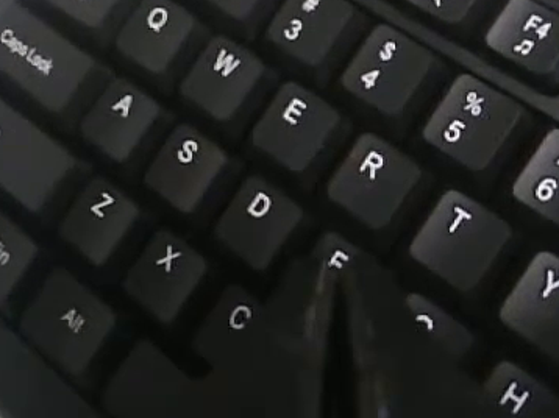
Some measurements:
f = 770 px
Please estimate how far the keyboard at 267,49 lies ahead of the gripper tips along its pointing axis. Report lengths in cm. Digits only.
5.3
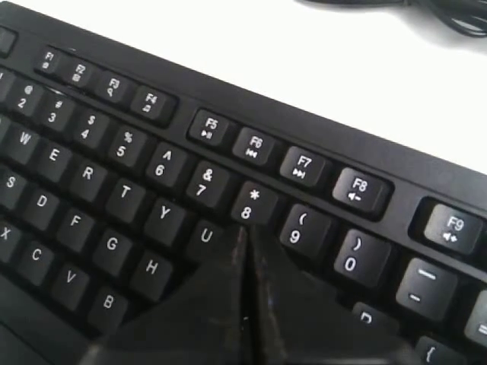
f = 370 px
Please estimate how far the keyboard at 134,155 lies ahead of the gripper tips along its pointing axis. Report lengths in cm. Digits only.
4.0
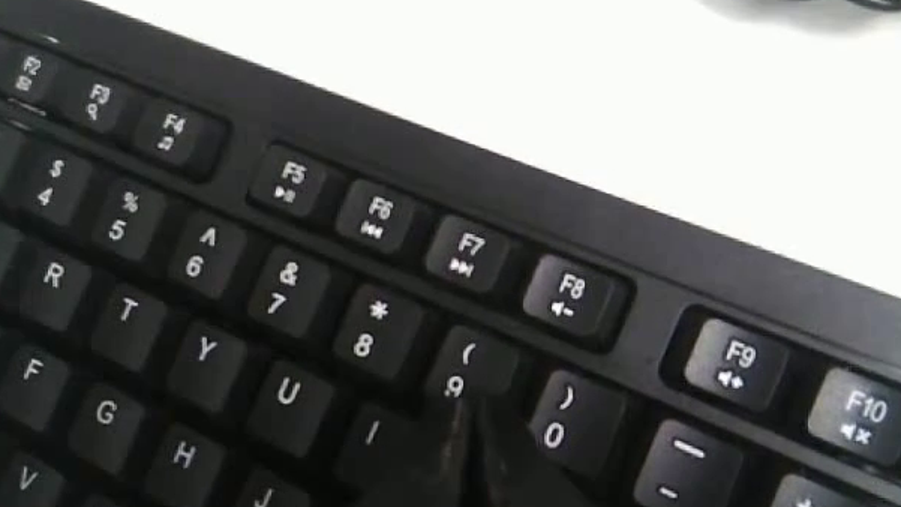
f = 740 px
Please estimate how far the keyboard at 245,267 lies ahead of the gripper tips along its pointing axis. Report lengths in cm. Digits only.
3.4
